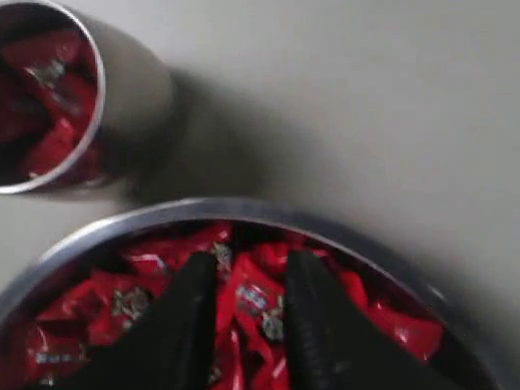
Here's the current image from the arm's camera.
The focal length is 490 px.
**Question:** A tool is carried from the cup at pixel (134, 96) straight over to the candies at pixel (406, 331). Does it head right or left in the picture?
(A) left
(B) right
**Answer:** (B) right

**Question:** Which side, left or right, should the arm veer to avoid clipping the cup at pixel (134, 96)?
(A) left
(B) right
**Answer:** (B) right

**Question:** Sweeping sideways from the photo's centre, which direction gets you to the edge without ever passing the candies at pixel (406, 331), right or left?
(A) right
(B) left
**Answer:** (B) left

